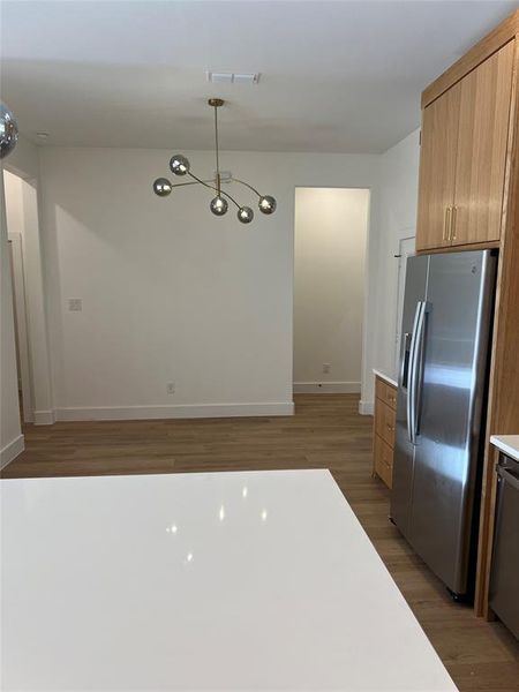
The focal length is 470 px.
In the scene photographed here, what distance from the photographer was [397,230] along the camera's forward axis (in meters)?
4.72

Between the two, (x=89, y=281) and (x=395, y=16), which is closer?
(x=395, y=16)

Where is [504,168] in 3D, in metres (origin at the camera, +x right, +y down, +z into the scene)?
(1.04, -0.75, 1.98)

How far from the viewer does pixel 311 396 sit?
6383 mm

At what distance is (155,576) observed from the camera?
1.04 m

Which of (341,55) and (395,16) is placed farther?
(341,55)

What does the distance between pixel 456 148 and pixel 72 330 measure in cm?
423

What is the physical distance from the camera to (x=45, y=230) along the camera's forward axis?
4980mm

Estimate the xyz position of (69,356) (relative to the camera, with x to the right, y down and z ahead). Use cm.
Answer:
(-210, 12, 520)

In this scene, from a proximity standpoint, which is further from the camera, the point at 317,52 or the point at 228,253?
the point at 228,253

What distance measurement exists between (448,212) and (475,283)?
21.1 inches

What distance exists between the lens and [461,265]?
2.19 m

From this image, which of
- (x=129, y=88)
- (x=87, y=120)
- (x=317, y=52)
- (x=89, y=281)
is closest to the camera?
(x=317, y=52)

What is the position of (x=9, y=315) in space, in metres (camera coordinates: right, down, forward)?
(-2.18, -0.27, 4.09)

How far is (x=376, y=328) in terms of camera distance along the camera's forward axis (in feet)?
17.6

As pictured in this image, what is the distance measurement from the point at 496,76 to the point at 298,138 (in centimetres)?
269

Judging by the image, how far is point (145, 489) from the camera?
149cm

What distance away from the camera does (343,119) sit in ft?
12.8

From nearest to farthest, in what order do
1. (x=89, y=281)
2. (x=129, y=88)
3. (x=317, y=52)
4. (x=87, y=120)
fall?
(x=317, y=52) → (x=129, y=88) → (x=87, y=120) → (x=89, y=281)

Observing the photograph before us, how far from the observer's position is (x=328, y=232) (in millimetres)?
6328

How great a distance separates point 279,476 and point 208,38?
2340 millimetres

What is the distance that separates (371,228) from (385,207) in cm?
30

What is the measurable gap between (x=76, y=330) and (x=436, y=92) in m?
4.14
